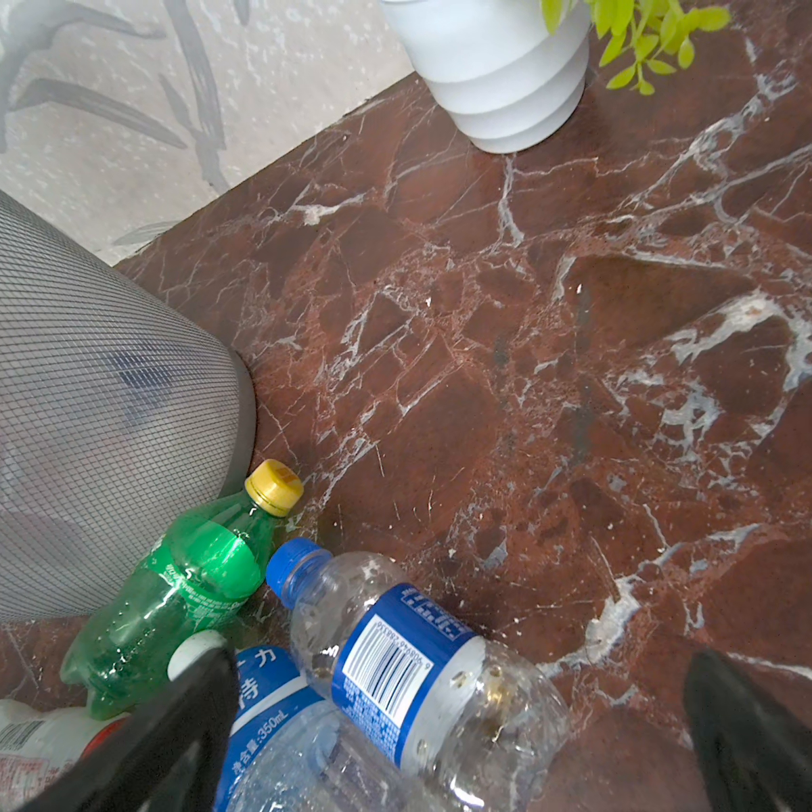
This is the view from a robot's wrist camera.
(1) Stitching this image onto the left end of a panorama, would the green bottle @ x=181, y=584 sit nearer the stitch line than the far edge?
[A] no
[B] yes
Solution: [A] no
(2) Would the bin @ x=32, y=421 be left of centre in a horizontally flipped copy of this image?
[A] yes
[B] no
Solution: [B] no
